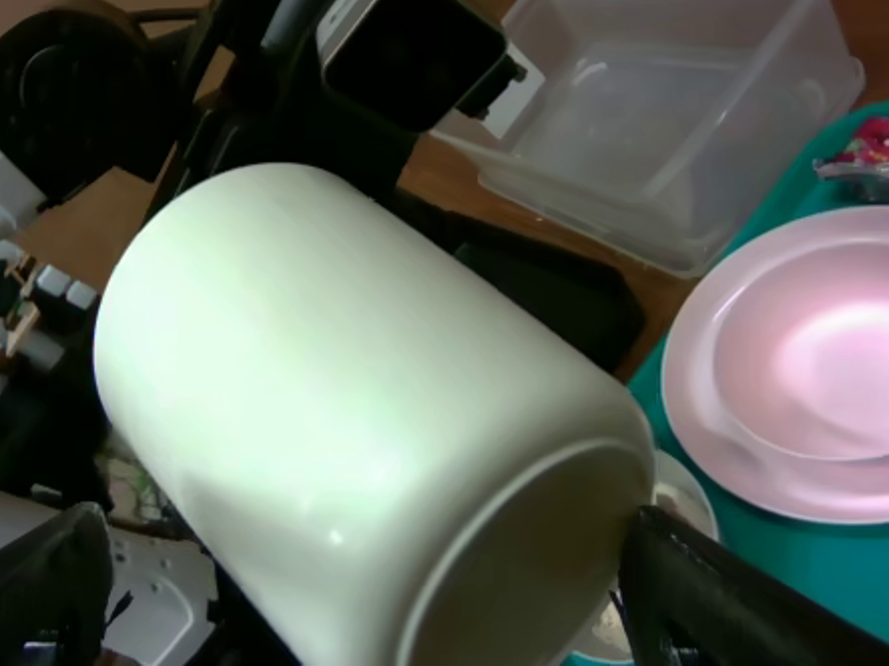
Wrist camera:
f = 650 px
how far from the white-pink plate at (841, 374) are the gripper tips right now
A rough figure will do. Reply in plain English.
Answer:
approx 36 centimetres
